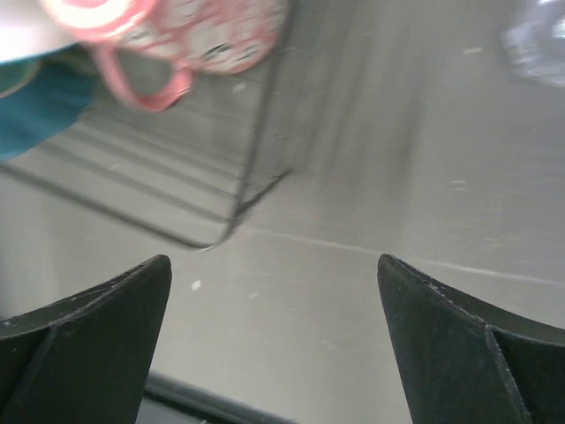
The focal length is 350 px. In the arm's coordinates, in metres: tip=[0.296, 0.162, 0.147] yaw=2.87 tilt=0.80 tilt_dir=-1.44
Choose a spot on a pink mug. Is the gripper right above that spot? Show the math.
Pink mug: pixel (208, 35)
Going straight down, the gripper lands at: (339, 216)
Gap right in the image: about -0.047 m
Gap up in the image: about 0.105 m
Image right, in the arm's axes = (cos(yaw), sin(yaw)) = (cos(2.87), sin(2.87)) = (-0.963, 0.268)
Image up, in the arm's axes = (-sin(yaw), cos(yaw)) = (-0.268, -0.963)
Move = gap right * image right + gap up * image up = -0.047 * (-0.963, 0.268) + 0.105 * (-0.268, -0.963) = (0.017, -0.114) m
New position = tip + move = (0.296, 0.162) + (0.017, -0.114) = (0.313, 0.048) m
Distance to move = sqrt(0.017^2 + (-0.114)^2) = 0.115 m
Lined up (within 0.02 m)? 0.115 >= 0.02, so no
